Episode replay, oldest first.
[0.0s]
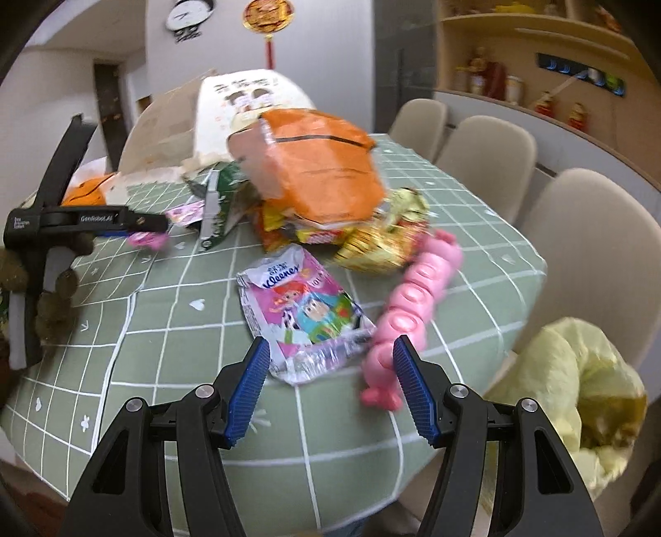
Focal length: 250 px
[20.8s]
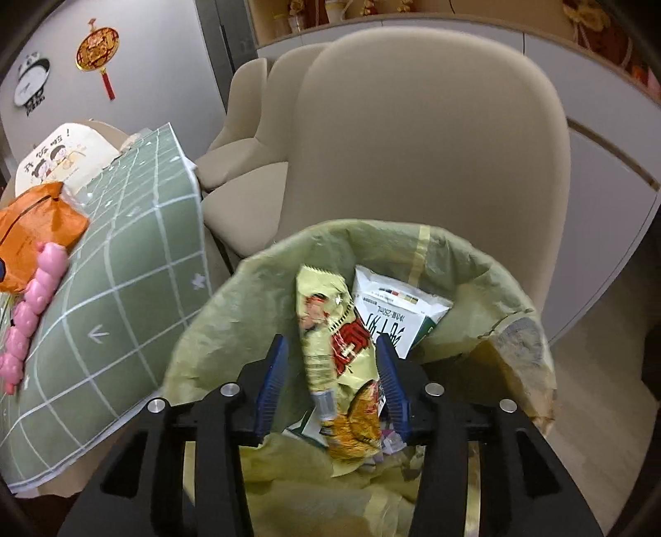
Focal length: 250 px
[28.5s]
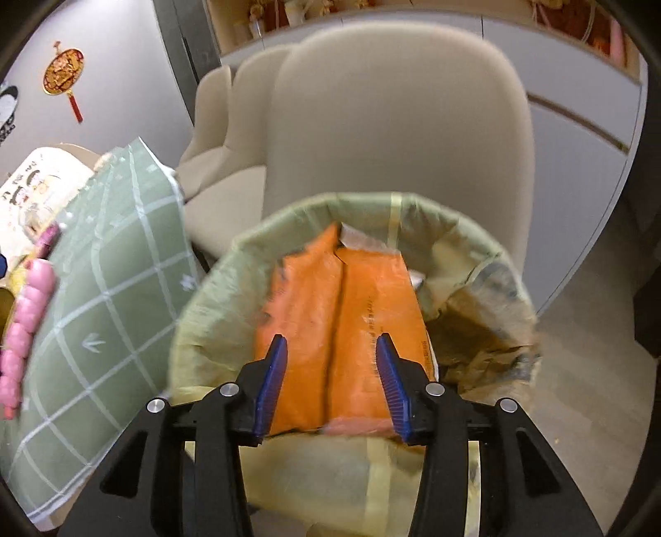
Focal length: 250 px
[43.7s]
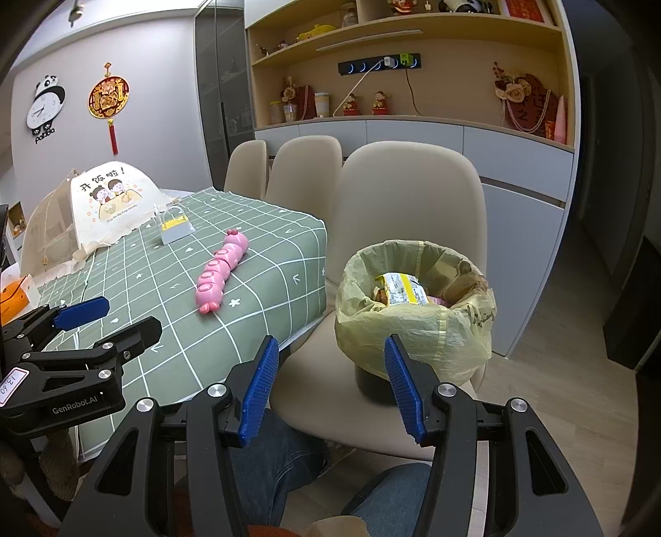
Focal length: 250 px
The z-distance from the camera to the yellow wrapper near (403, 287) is 15.5 inches.
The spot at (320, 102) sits 48.9 inches from the camera.
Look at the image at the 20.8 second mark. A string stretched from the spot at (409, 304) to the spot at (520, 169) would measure 8.8 inches.
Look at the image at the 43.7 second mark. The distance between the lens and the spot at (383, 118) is 34.3 inches.
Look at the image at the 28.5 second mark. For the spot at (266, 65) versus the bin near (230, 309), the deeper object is the spot at (266, 65).
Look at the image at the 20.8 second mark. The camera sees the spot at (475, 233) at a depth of 11.5 inches.
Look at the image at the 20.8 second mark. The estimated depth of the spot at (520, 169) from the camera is 8.7 inches.
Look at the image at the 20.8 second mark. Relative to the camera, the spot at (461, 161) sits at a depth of 10.2 inches.
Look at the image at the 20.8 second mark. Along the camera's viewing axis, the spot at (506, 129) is 8.2 inches out.
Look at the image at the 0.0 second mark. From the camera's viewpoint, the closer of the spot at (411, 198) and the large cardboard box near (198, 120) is the spot at (411, 198).
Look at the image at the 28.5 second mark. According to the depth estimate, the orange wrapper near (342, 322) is 6.1 inches from the camera.
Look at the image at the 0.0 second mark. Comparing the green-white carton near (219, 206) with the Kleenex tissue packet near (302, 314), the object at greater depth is the green-white carton.
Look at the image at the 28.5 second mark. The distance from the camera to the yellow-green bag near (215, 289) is 6.3 inches.
